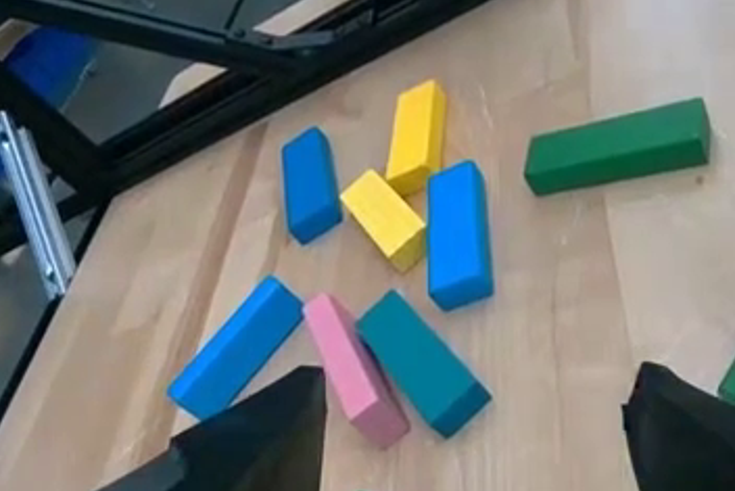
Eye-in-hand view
How far am I from the short blue block at pixel 230,362, measured at the fingertips? -> Approximately 0.240 meters
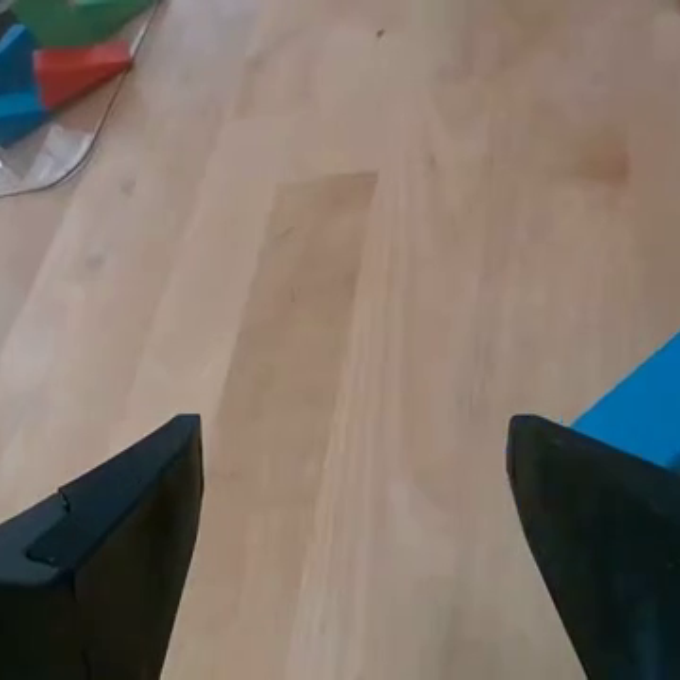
How far am I from the short blue block at pixel 665,416, measured at the fingertips? -> Approximately 0.096 meters
